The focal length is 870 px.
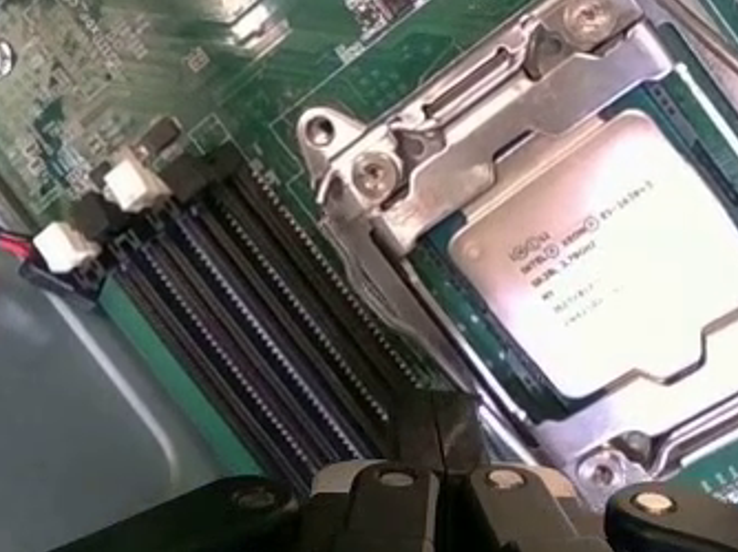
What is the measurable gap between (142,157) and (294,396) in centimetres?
5.6

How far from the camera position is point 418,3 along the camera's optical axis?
0.150 meters

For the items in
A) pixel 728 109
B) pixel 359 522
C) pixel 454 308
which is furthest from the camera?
pixel 454 308

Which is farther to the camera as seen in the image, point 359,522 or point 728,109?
point 728,109

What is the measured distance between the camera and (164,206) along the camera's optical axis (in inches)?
6.10

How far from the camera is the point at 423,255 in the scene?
159mm

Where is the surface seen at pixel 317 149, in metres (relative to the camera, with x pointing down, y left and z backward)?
(-0.024, 0.010, -0.161)

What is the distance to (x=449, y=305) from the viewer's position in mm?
162

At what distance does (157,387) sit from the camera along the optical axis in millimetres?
182

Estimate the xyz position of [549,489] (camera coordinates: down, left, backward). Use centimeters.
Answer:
(2.7, -2.3, -11.3)

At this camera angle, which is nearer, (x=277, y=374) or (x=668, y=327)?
(x=668, y=327)

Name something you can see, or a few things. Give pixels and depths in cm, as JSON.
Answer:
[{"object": "socket", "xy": [372, 173], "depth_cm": 15.6}, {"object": "cpu", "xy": [610, 277], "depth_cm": 14.9}]

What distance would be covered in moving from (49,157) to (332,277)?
63 mm

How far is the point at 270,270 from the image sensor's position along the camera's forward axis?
17.0 cm

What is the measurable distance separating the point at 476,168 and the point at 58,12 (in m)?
0.087

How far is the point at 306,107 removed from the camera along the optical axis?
0.160m

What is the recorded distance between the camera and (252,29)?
15.8 cm

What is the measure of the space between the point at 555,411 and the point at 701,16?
0.241 feet
